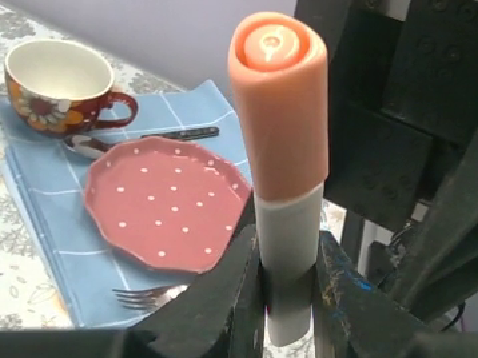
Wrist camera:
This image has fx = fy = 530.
Question: What depth would a depth sensor at the camera report for the cup located at x=59, y=83? Give it in millimetres. Answer in a sentence.
Answer: In this image, the depth of the cup located at x=59, y=83 is roughly 612 mm.

Question: Could you tell me the width of the cup located at x=59, y=83? Give it in millimetres. Answer in a sentence.
Answer: Measured across, the cup located at x=59, y=83 comes to 111 mm.

Question: How far is the cup located at x=59, y=83 to the pink dotted plate located at x=166, y=201? Give it in millimetres. Answer in a sentence.
Answer: A straight line from the cup located at x=59, y=83 to the pink dotted plate located at x=166, y=201 would be 190 mm long.

